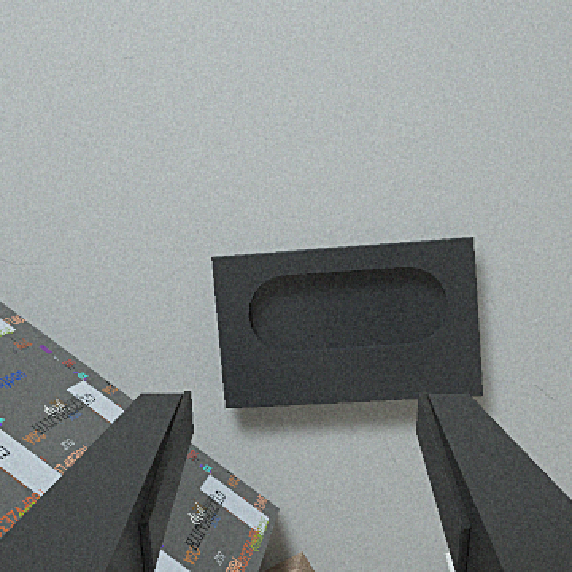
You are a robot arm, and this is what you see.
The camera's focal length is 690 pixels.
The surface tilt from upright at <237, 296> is 90 degrees.
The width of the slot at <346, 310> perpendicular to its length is 1 inch.
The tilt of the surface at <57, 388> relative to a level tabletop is 90 degrees.
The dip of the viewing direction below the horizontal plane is 81 degrees.
